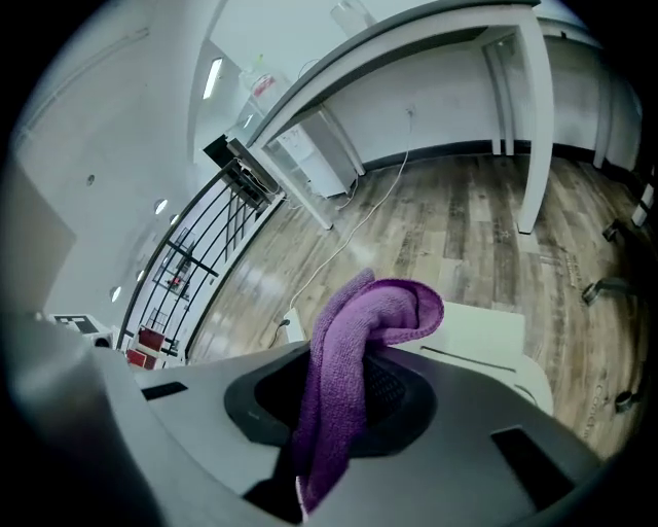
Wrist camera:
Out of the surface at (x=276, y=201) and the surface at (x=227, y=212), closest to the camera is the surface at (x=276, y=201).
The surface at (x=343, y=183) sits 125 cm from the camera.
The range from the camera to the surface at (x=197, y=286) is 192 cm.
